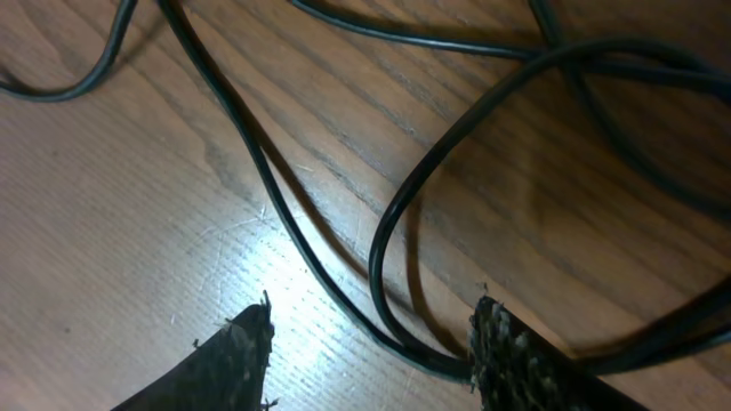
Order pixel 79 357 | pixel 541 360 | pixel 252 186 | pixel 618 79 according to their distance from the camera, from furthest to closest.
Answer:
pixel 79 357 > pixel 252 186 > pixel 618 79 > pixel 541 360

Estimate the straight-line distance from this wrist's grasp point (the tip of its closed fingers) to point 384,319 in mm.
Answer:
50

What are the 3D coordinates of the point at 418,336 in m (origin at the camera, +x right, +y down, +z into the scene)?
(0.022, 0.052, 0.145)

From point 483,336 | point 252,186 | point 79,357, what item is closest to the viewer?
point 483,336

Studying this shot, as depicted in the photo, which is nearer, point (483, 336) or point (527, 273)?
point (483, 336)

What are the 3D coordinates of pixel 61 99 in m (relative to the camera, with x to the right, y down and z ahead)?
(-0.136, -0.047, 0.166)

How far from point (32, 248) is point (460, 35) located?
227mm

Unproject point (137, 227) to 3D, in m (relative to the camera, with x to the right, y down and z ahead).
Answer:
(-0.103, 0.011, 0.170)

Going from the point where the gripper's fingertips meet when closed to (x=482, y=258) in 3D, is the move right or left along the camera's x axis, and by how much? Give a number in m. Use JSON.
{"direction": "right", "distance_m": 0.044}

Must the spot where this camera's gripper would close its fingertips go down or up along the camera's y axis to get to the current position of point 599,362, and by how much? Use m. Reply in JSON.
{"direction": "down", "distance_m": 0.021}

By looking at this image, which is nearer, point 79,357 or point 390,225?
point 390,225

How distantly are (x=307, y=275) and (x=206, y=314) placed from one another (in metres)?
0.056

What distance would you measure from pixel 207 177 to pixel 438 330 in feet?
0.369

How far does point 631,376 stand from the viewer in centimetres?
12.8

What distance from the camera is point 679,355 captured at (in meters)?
0.122

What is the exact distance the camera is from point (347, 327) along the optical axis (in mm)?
152

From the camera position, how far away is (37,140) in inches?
6.88

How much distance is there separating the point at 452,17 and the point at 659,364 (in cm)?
13.7

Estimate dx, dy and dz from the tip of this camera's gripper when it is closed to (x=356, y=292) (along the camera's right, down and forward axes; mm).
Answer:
(-2, 1, 54)

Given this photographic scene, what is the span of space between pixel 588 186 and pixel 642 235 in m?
0.023

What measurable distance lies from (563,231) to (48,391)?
277mm

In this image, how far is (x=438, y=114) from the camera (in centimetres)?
12.8

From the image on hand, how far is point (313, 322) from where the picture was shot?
15.6 centimetres

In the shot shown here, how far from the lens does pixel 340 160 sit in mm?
139

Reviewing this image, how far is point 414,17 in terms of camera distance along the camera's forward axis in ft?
0.407

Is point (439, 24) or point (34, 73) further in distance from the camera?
point (34, 73)

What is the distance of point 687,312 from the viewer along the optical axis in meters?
0.120
